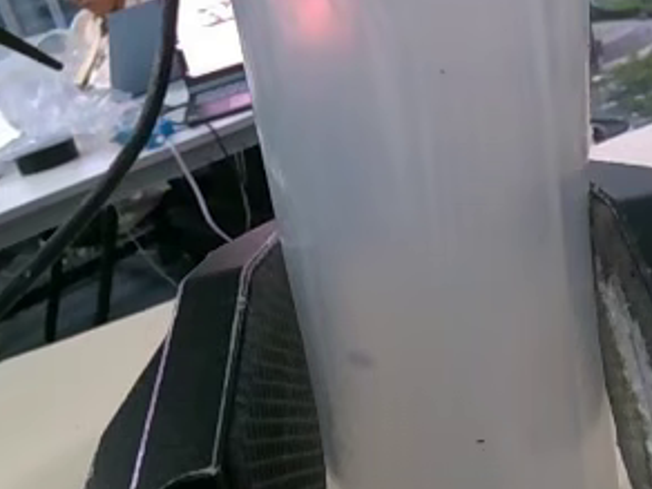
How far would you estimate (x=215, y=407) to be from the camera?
7.1cm

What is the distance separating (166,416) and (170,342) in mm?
10

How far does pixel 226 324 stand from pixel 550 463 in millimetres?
36

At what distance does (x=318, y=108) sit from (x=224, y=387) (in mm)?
27

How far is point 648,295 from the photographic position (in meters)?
0.07

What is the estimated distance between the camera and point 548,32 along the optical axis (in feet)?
0.25

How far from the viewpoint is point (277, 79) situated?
83 mm

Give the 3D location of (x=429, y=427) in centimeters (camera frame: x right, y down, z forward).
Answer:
(1.0, 1.8, 8.6)

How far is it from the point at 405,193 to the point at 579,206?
0.69 inches

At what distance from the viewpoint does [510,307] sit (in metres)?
0.08

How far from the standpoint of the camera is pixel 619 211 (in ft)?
0.26

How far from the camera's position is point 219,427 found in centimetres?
6.8

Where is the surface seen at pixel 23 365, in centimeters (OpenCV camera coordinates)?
(-18.5, 7.4, 54.6)

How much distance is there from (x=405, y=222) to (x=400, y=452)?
0.02 metres

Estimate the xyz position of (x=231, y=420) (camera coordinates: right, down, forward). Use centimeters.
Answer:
(-0.7, 1.4, 7.0)

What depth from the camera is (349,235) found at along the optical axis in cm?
8.3

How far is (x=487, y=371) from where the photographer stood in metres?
0.08

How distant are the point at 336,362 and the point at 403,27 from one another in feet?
0.11
